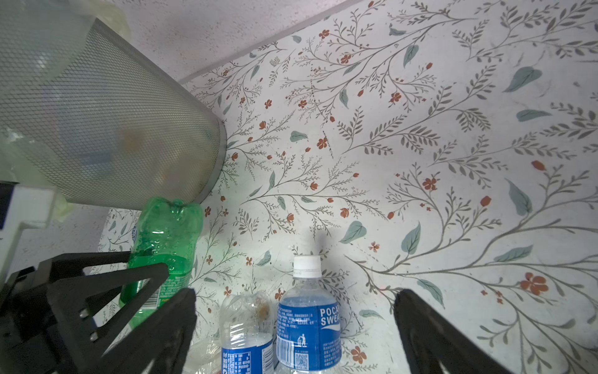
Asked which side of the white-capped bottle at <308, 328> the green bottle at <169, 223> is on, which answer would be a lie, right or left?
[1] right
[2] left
[1]
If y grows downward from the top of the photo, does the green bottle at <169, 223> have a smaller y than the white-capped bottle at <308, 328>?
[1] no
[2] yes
[2]
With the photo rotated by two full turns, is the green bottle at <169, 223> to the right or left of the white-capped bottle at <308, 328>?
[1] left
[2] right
[1]
